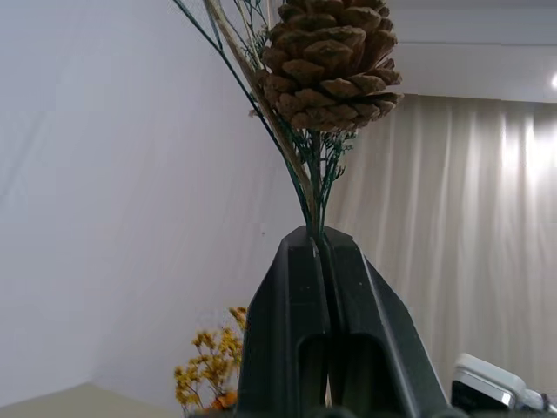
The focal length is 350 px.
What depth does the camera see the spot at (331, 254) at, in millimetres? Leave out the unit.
78
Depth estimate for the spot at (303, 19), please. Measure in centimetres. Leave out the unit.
8.8
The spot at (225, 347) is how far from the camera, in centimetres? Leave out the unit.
37.7
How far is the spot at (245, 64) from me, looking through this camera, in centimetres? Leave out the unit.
10.1
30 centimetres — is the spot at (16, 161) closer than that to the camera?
no
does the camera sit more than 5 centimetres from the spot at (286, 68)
yes
